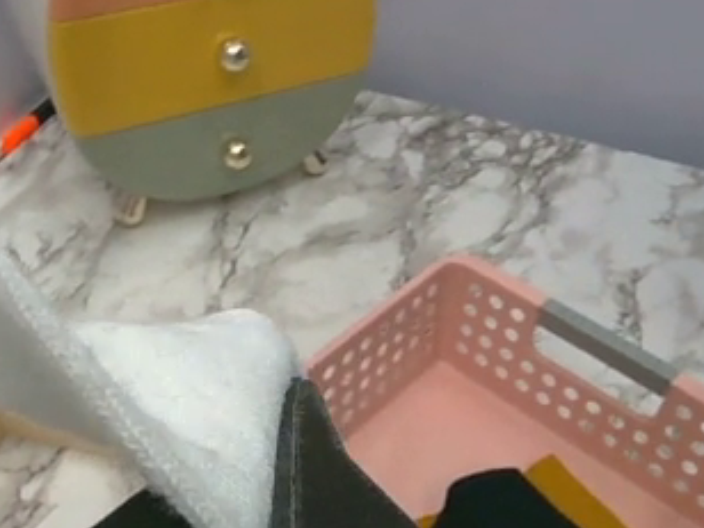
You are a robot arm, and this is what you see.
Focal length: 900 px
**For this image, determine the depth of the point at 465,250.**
approx. 665 millimetres

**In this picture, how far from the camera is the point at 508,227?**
approx. 686 millimetres

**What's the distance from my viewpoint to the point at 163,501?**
approx. 91 millimetres

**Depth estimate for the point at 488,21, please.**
approx. 784 millimetres

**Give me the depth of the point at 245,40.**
approx. 595 millimetres

